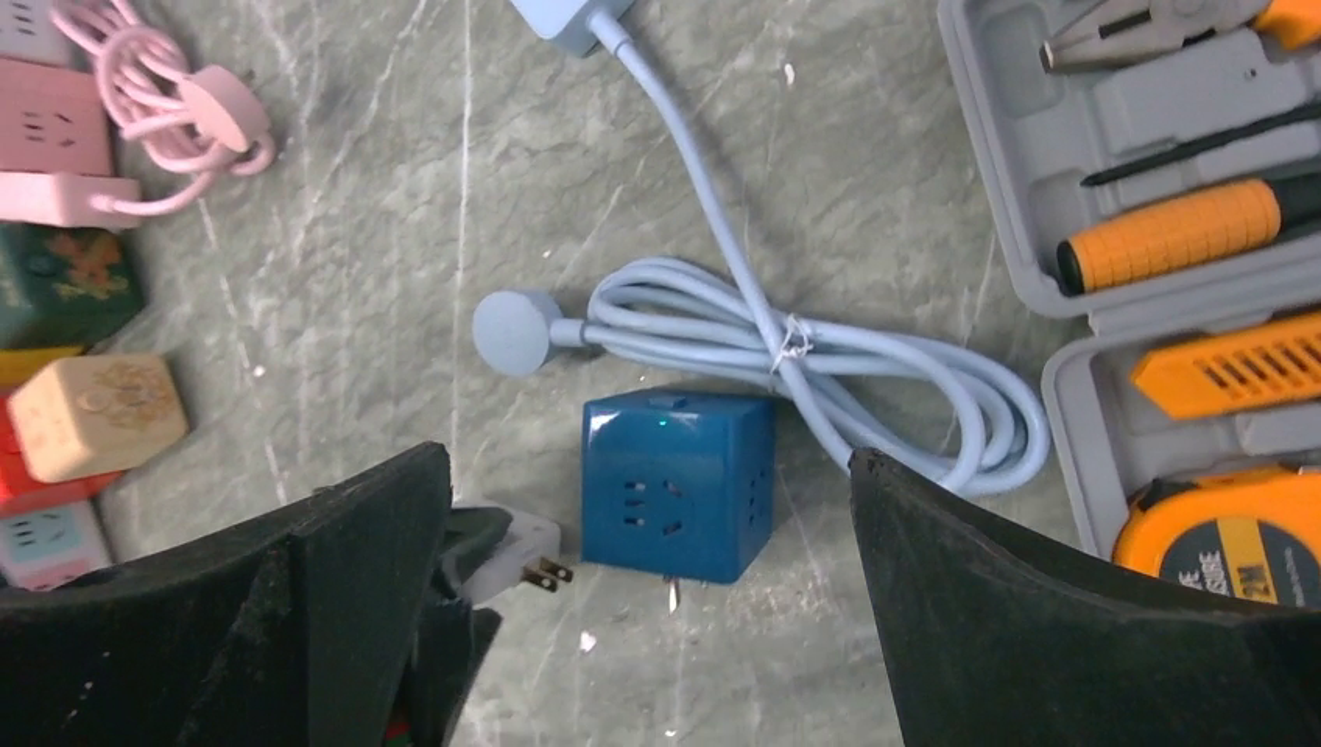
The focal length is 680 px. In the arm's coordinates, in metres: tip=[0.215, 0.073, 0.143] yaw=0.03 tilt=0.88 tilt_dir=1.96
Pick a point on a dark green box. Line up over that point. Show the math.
Dark green box: at (70, 288)
Where the gripper would land: (765, 408)
Gap right in the image ≈ -0.404 m
Gap up in the image ≈ 0.051 m
Image right, in the arm's axes = (cos(yaw), sin(yaw)) = (cos(0.03), sin(0.03)) = (1.000, 0.030)
Image up, in the arm's axes = (-sin(yaw), cos(yaw)) = (-0.030, 1.000)
Move = gap right * image right + gap up * image up = -0.404 * (1.000, 0.030) + 0.051 * (-0.030, 1.000) = (-0.406, 0.039) m
Goal = tip + move = (0.215, 0.073) + (-0.406, 0.039) = (-0.191, 0.112) m
Length of the move = sqrt((-0.406)^2 + 0.039^2) = 0.408 m
Lined up already (within 0.02 m)? 0.408 >= 0.02, so no
